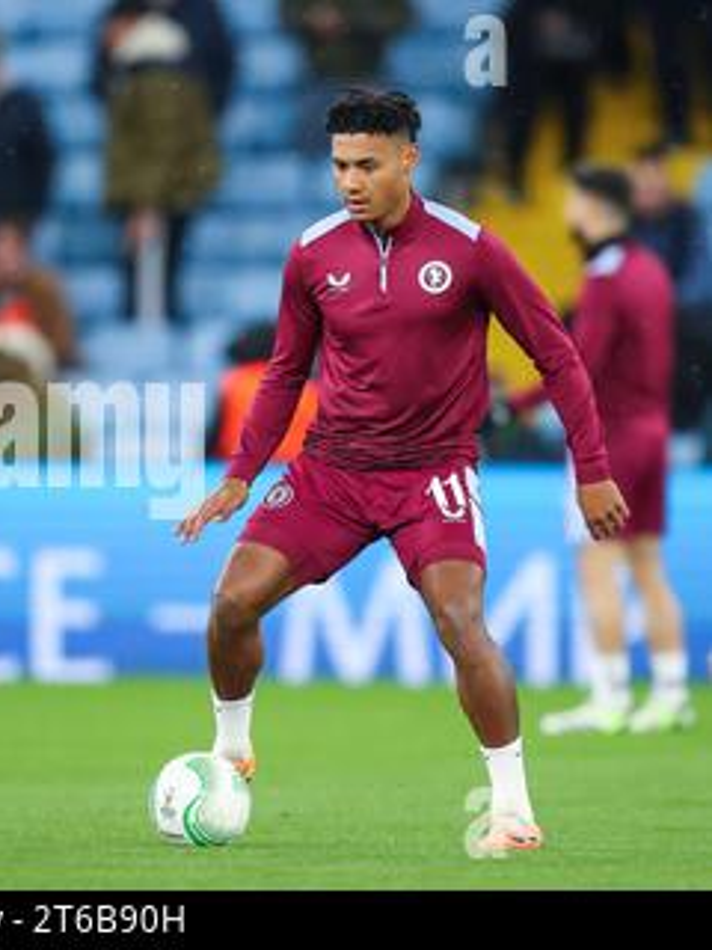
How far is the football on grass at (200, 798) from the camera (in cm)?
959.4
